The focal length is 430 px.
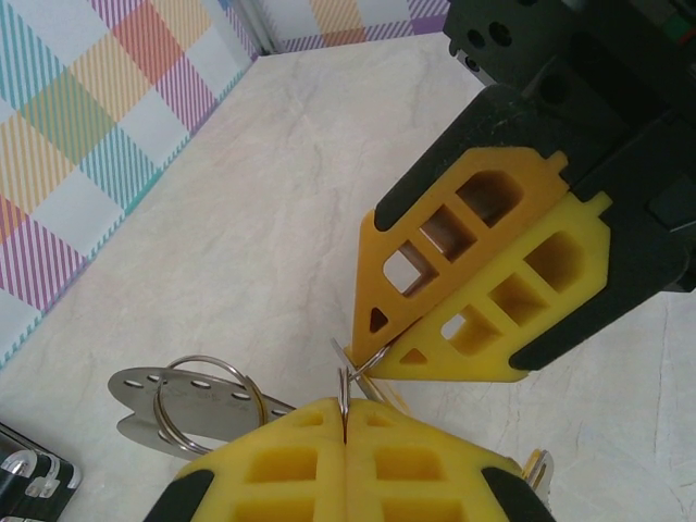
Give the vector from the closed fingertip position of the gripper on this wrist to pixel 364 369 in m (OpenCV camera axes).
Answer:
(0.005, -0.009, 0.012)

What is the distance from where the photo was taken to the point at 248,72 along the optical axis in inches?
29.59

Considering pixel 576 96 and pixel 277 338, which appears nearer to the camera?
pixel 576 96

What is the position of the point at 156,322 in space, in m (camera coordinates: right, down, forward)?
(-0.195, 0.063, 0.446)

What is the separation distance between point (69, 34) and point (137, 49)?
0.313ft

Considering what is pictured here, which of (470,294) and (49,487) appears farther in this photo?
(49,487)

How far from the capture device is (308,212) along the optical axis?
1.532ft

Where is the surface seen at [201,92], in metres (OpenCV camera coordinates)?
(-0.240, -0.290, 0.728)

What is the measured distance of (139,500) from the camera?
33.1cm

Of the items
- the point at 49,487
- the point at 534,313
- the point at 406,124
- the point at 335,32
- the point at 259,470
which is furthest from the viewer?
the point at 335,32

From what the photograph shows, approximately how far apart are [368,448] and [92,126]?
2.150 feet

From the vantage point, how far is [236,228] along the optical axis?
0.494 m

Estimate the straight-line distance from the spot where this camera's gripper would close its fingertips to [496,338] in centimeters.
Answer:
3.8

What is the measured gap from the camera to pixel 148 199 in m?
0.605

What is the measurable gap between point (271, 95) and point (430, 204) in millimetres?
642

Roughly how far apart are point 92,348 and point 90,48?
0.403 m

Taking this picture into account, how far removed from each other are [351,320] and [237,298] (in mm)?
129

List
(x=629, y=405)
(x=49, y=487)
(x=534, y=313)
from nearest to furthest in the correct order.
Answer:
(x=534, y=313) → (x=629, y=405) → (x=49, y=487)

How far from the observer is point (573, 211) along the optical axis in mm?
82

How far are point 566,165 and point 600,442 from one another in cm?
23.8

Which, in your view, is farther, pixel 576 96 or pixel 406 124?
pixel 406 124

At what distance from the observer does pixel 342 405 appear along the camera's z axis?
0.087 m

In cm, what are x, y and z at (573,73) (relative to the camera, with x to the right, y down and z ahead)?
(4.4, -3.6, 8.1)

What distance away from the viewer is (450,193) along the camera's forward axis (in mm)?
89

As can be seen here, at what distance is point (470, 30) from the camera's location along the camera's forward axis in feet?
0.341

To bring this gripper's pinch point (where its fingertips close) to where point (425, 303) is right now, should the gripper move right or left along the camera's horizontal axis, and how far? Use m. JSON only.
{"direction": "right", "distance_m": 0.018}

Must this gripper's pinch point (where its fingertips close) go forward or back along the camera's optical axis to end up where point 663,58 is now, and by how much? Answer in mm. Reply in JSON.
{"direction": "back", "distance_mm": 17}
